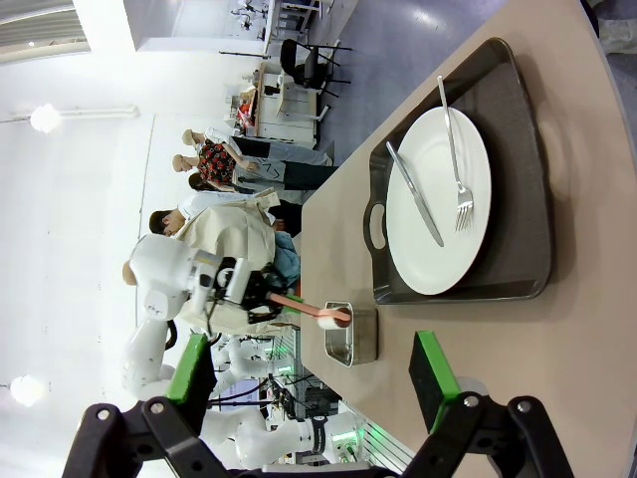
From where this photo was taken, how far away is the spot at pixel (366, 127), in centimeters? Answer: 286.1 centimeters
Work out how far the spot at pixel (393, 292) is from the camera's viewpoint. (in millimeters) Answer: 613 millimeters
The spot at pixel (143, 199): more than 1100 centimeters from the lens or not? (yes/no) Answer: no
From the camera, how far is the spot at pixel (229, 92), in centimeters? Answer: 455.4 centimeters
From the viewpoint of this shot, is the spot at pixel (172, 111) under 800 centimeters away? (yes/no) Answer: yes
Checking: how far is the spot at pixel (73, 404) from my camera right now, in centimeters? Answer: 366.1 centimeters
